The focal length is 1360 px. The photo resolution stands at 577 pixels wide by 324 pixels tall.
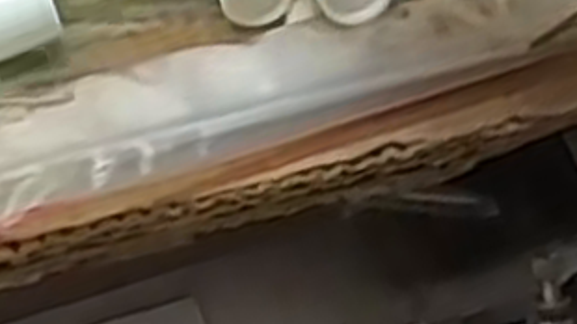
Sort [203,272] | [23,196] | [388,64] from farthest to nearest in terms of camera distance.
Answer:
[203,272], [388,64], [23,196]

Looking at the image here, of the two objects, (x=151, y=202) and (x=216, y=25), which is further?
(x=216, y=25)

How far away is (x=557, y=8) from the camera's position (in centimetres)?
33.0

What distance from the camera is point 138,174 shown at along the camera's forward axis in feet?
0.961

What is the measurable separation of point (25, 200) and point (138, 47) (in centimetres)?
6.9

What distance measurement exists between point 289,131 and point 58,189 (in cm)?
5.6

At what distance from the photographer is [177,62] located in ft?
1.033

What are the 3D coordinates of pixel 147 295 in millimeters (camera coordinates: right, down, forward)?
(-40, 38, 384)

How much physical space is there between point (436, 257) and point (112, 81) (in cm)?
13.1

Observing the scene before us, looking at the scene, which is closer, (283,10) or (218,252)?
(283,10)

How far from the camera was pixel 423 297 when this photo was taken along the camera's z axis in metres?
0.399

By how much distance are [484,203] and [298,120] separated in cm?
8.4

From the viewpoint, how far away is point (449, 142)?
0.324 meters

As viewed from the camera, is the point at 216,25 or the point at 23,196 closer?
the point at 23,196

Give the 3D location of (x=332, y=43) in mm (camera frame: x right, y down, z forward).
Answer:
(10, -28, 321)

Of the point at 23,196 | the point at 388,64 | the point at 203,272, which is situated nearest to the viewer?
the point at 23,196

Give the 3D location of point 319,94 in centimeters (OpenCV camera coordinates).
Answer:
(0.7, -1.6, 31.4)

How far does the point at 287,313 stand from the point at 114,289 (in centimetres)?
5.0

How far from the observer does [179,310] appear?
38.3 centimetres

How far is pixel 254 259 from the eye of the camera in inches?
15.50

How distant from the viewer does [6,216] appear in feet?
0.932

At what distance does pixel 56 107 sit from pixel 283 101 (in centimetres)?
5.2

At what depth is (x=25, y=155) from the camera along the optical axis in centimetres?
29.1
